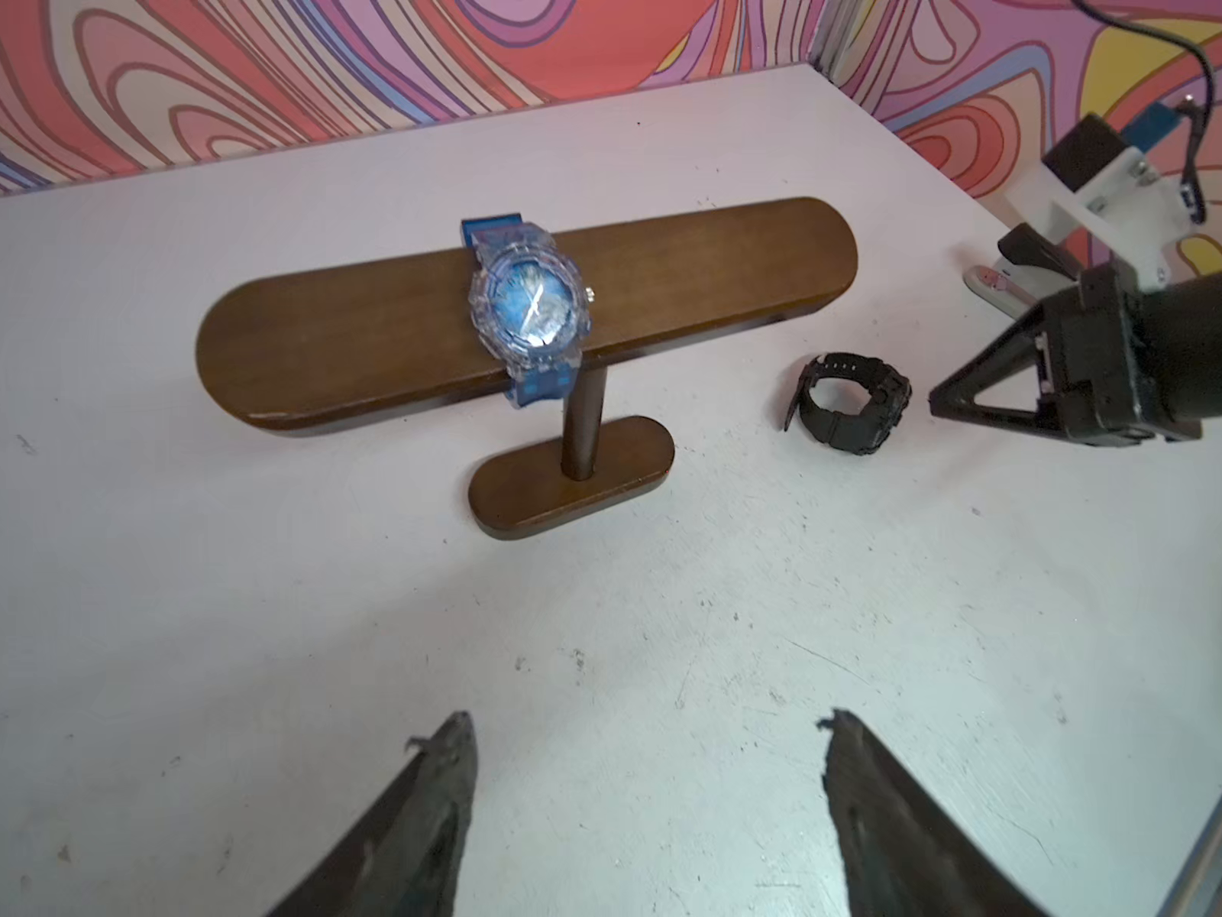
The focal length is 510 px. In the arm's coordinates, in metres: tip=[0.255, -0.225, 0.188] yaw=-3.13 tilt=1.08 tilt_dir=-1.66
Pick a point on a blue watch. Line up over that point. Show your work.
Blue watch: at (529, 294)
Going straight down, the gripper lands at: (575, 790)
Offset right in the picture ≈ -0.037 m
Offset up in the picture ≈ 0.119 m
Picture right, in the arm's axes = (cos(yaw), sin(yaw)) = (cos(-3.13), sin(-3.13)) = (-1.000, -0.012)
Picture up, in the arm's axes = (-sin(yaw), cos(yaw)) = (0.012, -1.000)
Move = offset right · picture right + offset up · picture up = -0.037 · (-1.000, -0.012) + 0.119 · (0.012, -1.000) = (0.038, -0.119) m
New position = tip + move = (0.255, -0.225) + (0.038, -0.119) = (0.293, -0.344) m
Distance to move = √(0.038² + (-0.119)²) = 0.125 m
Lined up before moving (within 0.02 m)? 0.125 ≥ 0.02, so no
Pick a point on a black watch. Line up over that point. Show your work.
Black watch: at (860, 431)
Going straight down, the gripper lands at: (575, 790)
Offset right in the picture ≈ 0.170 m
Offset up in the picture ≈ 0.189 m
Picture right, in the arm's axes = (cos(yaw), sin(yaw)) = (cos(-3.13), sin(-3.13)) = (-1.000, -0.012)
Picture up, in the arm's axes = (-sin(yaw), cos(yaw)) = (0.012, -1.000)
Move = offset right · picture right + offset up · picture up = 0.170 · (-1.000, -0.012) + 0.189 · (0.012, -1.000) = (-0.168, -0.191) m
New position = tip + move = (0.255, -0.225) + (-0.168, -0.191) = (0.087, -0.416) m
Distance to move = √((-0.168)² + (-0.191)²) = 0.254 m
Lined up before moving (within 0.02 m)? 0.254 ≥ 0.02, so no
